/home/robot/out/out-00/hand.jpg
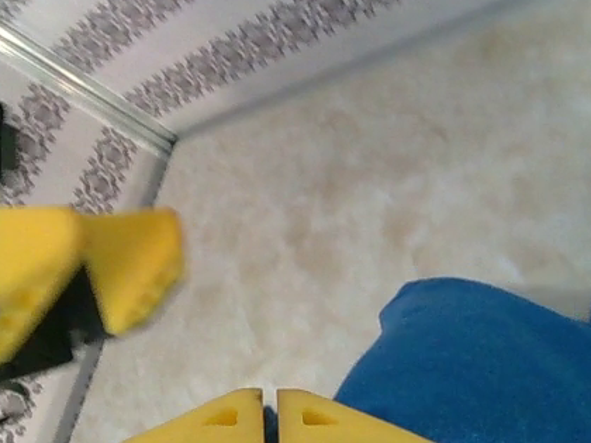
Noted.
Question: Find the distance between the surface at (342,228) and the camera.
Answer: About 55.9cm from the camera.

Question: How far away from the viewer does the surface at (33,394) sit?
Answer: Roughly 78.6cm.

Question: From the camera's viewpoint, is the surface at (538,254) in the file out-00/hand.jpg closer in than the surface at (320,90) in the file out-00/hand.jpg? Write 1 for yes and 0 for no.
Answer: 1

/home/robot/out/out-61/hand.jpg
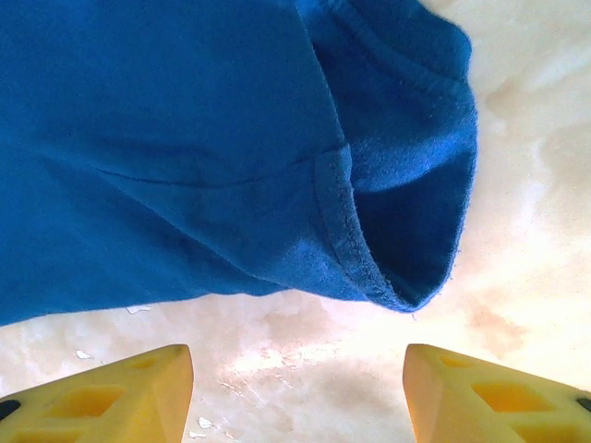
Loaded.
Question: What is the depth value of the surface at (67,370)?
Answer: 21.2cm or so.

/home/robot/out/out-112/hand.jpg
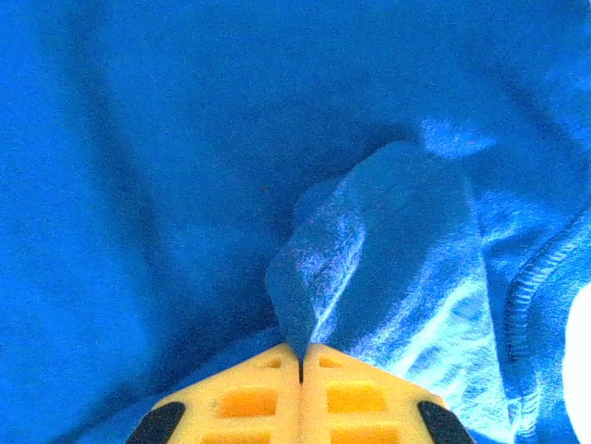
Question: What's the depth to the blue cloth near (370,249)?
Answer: 12.5cm or so.

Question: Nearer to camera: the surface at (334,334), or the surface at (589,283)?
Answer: Should be the surface at (334,334).

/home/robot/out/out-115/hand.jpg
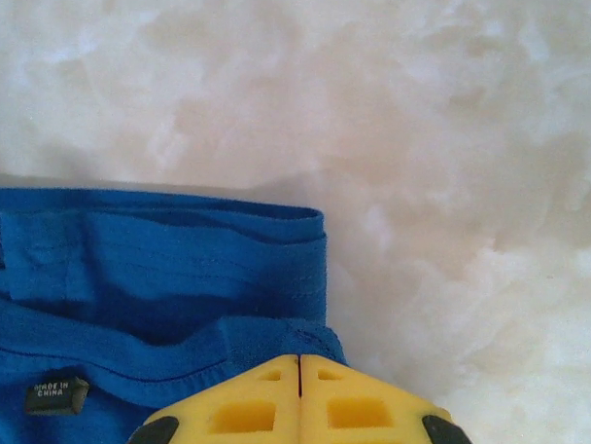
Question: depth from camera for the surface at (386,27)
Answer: Close to 13.5cm.

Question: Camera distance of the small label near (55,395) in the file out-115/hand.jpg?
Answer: 12.7cm.

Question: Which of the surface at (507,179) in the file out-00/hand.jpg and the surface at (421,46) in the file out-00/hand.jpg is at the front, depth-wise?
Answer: It's the surface at (507,179) in the file out-00/hand.jpg.

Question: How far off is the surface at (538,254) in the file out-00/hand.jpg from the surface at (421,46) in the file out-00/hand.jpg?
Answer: Close to 28.5cm.

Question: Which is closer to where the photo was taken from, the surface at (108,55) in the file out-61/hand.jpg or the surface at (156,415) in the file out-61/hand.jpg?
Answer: I'd say the surface at (156,415) in the file out-61/hand.jpg.

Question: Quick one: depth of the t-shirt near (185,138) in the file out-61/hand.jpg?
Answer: Roughly 14.2cm.

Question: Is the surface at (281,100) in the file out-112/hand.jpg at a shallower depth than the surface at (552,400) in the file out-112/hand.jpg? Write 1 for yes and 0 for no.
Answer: 1

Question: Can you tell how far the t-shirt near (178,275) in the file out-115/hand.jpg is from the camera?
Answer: About 13.2cm from the camera.

